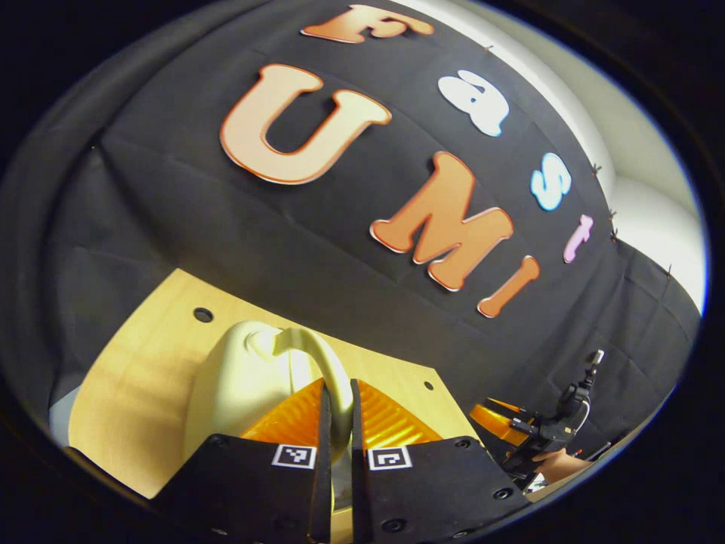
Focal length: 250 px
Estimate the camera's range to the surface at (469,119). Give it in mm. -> Approx. 465 mm.
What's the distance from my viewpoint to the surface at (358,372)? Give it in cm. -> Approx. 79.5 cm.
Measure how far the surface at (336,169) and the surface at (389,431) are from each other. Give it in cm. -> Approx. 54.1 cm.
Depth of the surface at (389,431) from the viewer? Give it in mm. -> Approx. 82 mm.
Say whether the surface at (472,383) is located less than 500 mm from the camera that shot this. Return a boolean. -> False
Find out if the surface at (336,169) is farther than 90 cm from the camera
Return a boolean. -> False
